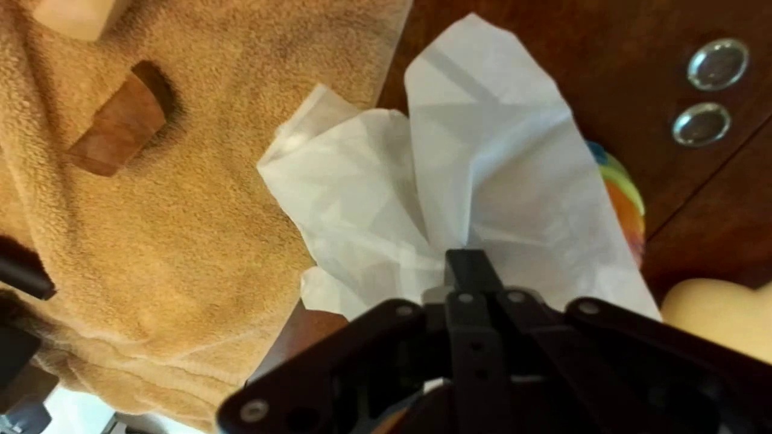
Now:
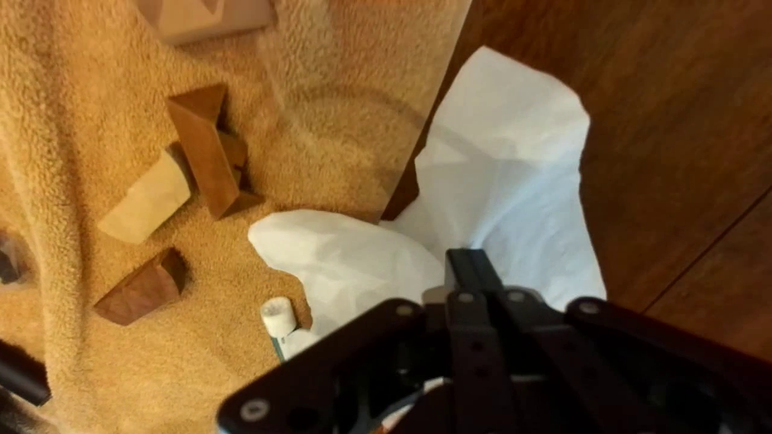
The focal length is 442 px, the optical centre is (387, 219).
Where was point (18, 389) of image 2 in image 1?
[21, 284]
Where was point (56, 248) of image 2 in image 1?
out of view
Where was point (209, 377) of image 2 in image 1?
[227, 248]
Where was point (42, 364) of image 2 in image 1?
[35, 252]
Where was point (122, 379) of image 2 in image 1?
[130, 263]
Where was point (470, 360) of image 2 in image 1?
on the gripper
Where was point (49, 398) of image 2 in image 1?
[54, 291]
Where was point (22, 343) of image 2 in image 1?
[11, 232]
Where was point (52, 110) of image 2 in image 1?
out of view
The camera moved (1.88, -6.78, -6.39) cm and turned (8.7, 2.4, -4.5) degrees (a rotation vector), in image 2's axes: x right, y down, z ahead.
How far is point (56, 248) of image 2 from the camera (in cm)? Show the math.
Same point in image 1: out of view, so can't triangulate
Estimated depth ≈ 26.1 cm
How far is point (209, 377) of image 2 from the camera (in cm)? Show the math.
Same point in image 1: (227, 248)
Lens distortion: small
Without the rotation = (227, 248) rotated by (-8.7, -2.4, 4.5) degrees = (198, 304)
Parallax in y = 304 - 377 = -73 px
Pixels from centre = 304 - 219 = 85 px
Depth = (focal length * move down - pixels from centre * move ahead) / parallax = (442 * (-6.78) - 85 * (-6.39)) / (-73) = (-2996.76 - (-543.15)) / (-73) = -2453.61 / (-73) = 33.6 cm
